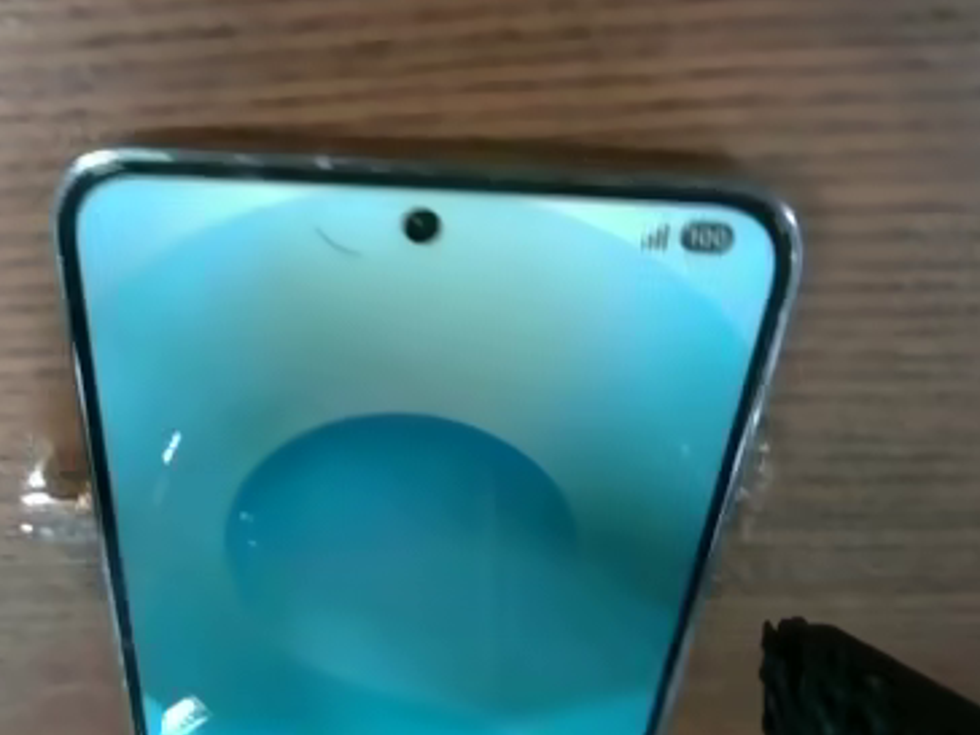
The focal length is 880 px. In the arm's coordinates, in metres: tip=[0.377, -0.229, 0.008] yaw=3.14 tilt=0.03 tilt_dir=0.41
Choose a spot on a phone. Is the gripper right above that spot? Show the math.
Phone: pixel (418, 515)
Spot straight below the gripper: (373, 598)
Offset right in the image ≈ 0.005 m
Offset up in the image ≈ 0.012 m
Image right, in the arm's axes = (cos(yaw), sin(yaw)) = (cos(3.14), sin(3.14)) = (-1.000, 0.002)
Image up, in the arm's axes = (-sin(yaw), cos(yaw)) = (-0.002, -1.000)
Move = offset right × image right + offset up × image up = 0.005 × (-1.000, 0.002) + 0.012 × (-0.002, -1.000) = (-0.005, -0.012) m
Goal = tip + move = (0.377, -0.229) + (-0.005, -0.012) = (0.372, -0.241) m
Distance to move = √((-0.005)² + (-0.012)²) = 0.013 m
Lined up (within 0.02 m)? 0.013 < 0.02, so yes
